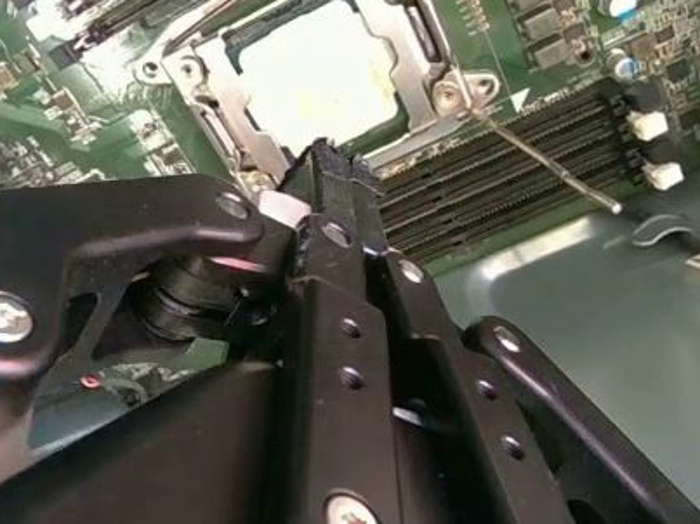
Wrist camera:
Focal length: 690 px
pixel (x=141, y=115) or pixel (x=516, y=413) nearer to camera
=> That would be pixel (x=516, y=413).
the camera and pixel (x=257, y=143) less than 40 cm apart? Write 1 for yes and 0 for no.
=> 1
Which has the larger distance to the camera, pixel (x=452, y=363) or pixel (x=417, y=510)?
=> Pixel (x=452, y=363), it's more distant.
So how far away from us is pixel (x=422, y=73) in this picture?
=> Somewhere near 21.7 cm.
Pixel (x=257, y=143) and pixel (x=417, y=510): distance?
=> ~16.6 cm
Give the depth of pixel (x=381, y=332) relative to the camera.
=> 9.8 cm from the camera.
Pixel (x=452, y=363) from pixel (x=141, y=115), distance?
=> They're about 16.4 cm apart.
